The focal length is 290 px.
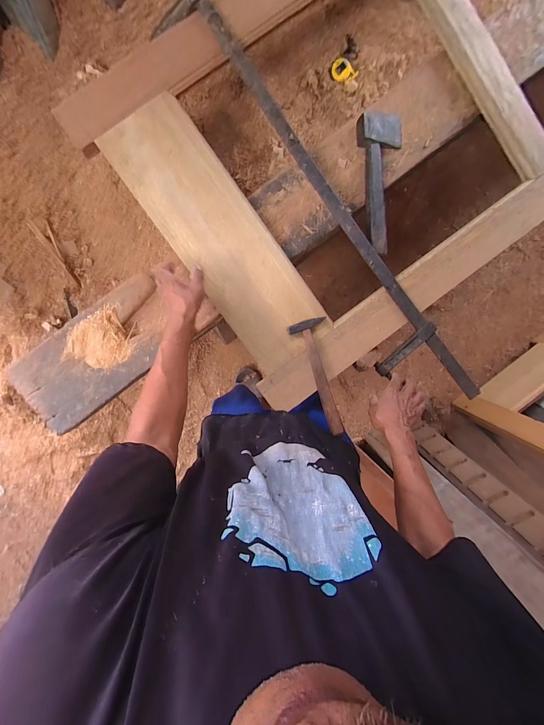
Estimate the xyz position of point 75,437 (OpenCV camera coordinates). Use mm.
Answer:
(-852, 326, 1255)

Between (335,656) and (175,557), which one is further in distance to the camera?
(175,557)

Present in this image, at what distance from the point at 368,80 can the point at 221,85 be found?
1.372ft

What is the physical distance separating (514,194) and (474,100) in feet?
0.806

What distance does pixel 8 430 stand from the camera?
1306mm

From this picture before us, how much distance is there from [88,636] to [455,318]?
1.628m

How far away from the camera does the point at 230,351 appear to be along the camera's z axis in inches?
51.48

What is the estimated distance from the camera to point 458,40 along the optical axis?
2.201ft

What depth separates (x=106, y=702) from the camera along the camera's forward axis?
0.485 feet

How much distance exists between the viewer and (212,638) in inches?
7.00

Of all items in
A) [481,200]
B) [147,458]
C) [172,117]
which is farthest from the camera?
[481,200]

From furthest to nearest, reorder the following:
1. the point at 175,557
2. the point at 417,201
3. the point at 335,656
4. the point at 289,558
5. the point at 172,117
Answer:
1. the point at 417,201
2. the point at 172,117
3. the point at 289,558
4. the point at 175,557
5. the point at 335,656

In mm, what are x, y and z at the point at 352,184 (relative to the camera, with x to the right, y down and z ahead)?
(192, -427, 692)

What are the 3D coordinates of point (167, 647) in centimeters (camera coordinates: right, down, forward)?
(-6.2, 16.9, 17.2)

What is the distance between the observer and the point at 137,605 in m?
0.186

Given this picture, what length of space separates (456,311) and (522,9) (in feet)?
3.164

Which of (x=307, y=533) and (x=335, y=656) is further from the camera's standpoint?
(x=307, y=533)

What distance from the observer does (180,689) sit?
0.512 ft

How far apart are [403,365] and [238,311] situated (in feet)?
3.427

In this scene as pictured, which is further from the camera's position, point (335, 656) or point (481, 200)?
point (481, 200)

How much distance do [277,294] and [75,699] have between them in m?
0.619

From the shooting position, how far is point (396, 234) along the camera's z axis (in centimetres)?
142.7

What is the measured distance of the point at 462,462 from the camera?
3.588 ft
